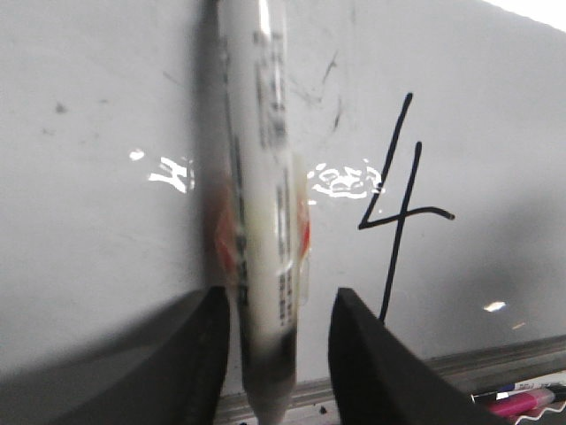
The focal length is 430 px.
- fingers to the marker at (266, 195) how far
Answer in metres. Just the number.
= 0.035
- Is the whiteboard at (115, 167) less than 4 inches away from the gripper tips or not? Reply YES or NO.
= YES
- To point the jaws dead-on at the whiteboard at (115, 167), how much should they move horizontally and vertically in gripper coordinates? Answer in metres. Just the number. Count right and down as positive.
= [-0.042, -0.039]
